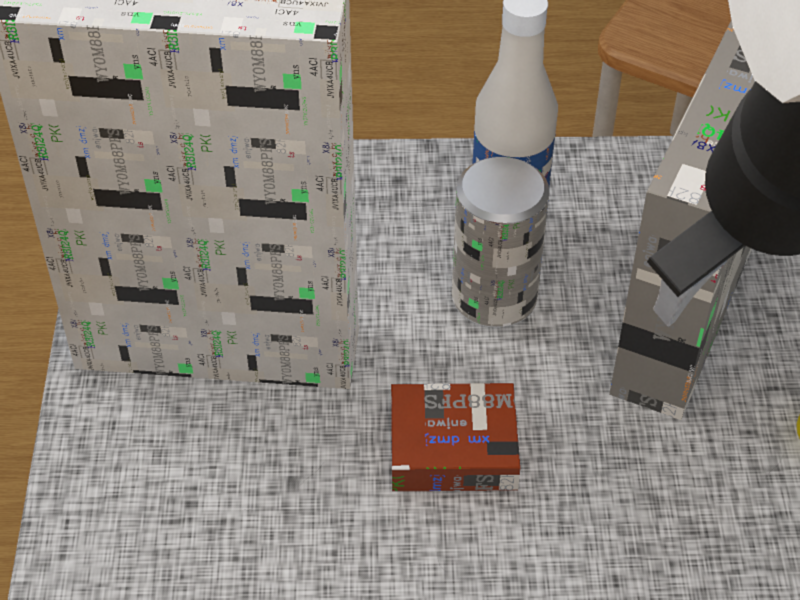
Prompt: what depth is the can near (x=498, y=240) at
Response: Its depth is about 1029 mm.

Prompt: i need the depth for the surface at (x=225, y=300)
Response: 1003 mm, roughly.

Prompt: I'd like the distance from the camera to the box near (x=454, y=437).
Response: Looks like 1005 mm.

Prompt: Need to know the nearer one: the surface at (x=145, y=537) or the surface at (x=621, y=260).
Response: The surface at (x=145, y=537) sits closer.

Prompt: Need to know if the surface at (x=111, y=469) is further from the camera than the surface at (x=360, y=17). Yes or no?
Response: no

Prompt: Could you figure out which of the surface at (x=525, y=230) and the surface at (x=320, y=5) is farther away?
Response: The surface at (x=525, y=230) is farther.

